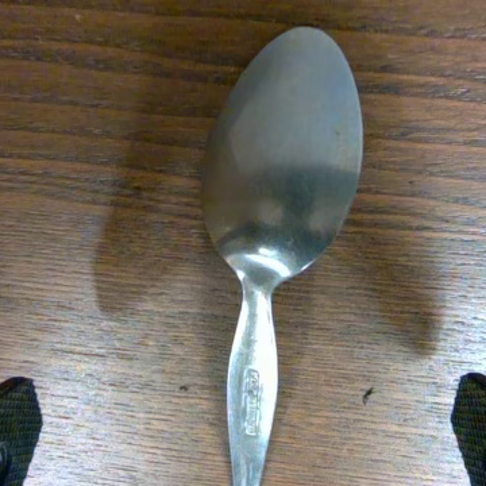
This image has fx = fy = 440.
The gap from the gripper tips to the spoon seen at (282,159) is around 5 cm.
